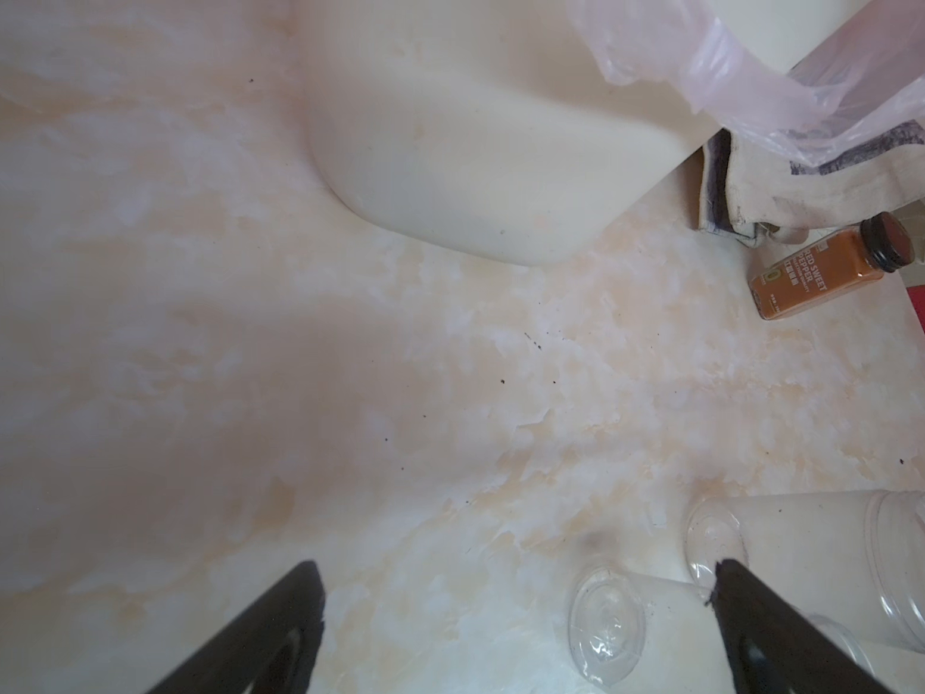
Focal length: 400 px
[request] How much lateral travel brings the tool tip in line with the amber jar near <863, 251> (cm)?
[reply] Right: 26.1cm.
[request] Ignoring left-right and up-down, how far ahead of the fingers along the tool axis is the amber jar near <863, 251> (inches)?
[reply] 9.4in.
